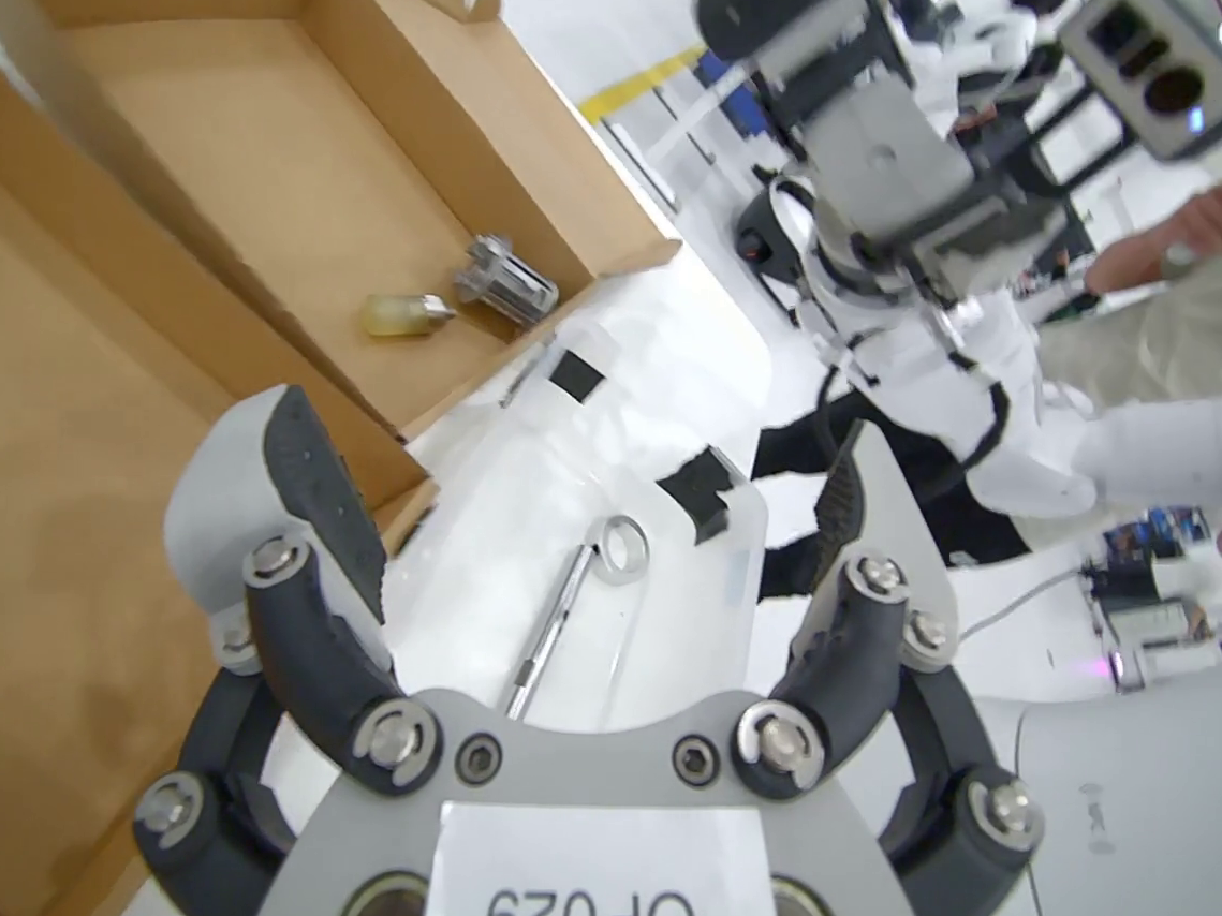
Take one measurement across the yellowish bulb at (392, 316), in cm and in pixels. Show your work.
True size ~ 6.0 cm
Edges: (359, 317), (455, 315)
Size in the image = sqrt((455 - 359)**2 + (317 - 315)**2) = 96 px
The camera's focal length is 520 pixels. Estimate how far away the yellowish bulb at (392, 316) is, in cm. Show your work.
Distance from the camera = focal length * true size / size in the image = 520 * 6.0 / 96 = 32.5 cm
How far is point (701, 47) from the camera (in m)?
3.364
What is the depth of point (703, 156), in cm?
266.9
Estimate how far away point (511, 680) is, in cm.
29.1
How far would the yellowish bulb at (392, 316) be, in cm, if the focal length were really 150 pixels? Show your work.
Distance from the camera = focal length * true size / size in the image = 150 * 6.0 / 96 = 9.4 cm
